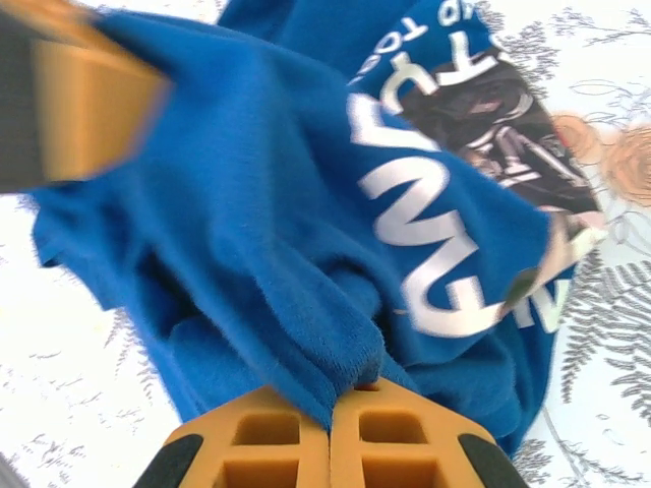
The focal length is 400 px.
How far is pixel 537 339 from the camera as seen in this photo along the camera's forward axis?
185 mm

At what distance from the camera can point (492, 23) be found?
0.744ft

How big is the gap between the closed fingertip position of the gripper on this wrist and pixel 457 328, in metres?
0.04

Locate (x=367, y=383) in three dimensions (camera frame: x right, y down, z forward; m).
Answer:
(0.008, 0.028, 0.080)

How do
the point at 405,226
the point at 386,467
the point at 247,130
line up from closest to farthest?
the point at 386,467 → the point at 247,130 → the point at 405,226

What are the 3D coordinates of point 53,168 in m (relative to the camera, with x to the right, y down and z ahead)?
(-0.072, -0.020, 0.105)

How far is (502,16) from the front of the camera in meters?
0.23

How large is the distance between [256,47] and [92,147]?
0.05 meters

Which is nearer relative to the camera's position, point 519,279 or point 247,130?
point 247,130

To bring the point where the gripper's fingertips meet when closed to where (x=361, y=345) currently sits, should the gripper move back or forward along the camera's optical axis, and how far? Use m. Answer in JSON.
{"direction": "back", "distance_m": 0.019}

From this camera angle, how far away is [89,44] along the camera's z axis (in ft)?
0.34

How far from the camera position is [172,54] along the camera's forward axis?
0.366ft

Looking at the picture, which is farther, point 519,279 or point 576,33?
point 576,33

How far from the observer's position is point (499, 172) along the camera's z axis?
18.3 cm

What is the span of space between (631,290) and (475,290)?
0.13 meters

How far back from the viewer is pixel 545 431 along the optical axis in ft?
0.63

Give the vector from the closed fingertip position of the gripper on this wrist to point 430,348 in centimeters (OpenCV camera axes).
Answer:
(2.8, -0.5, 1.7)

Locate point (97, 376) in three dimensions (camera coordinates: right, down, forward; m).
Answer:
(-0.171, 0.100, 0.297)

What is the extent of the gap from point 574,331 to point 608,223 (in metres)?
0.06

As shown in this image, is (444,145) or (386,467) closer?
(386,467)

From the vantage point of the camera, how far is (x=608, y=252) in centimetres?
19.3

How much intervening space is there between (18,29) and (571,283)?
226mm

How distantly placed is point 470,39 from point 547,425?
0.20 metres

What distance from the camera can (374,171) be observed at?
11.8cm

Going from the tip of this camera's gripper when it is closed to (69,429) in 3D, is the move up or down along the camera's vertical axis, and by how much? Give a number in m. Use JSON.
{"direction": "down", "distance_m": 0.107}

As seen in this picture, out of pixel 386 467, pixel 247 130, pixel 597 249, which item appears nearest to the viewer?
pixel 386 467
